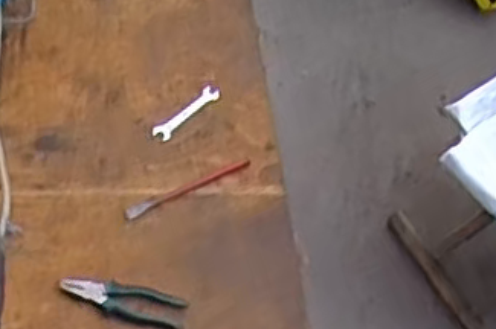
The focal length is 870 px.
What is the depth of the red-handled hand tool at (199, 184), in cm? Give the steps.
Edge pixels: (124, 216), (248, 159)
Real size across the view: about 22.4 cm
Apparent size = sqrt((248 - 124)^2 + (216 - 159)^2) = 136 px
Depth = focal length * real size / apparent size = 870 * 22.4 / 136 = 143.3 cm
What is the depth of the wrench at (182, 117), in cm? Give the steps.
Edge pixels: (155, 137), (218, 88)
Real size across the view: about 13.8 cm
Apparent size = sqrt((218 - 155)^2 + (137 - 88)^2) = 80 px
Depth = focal length * real size / apparent size = 870 * 13.8 / 80 = 150.1 cm
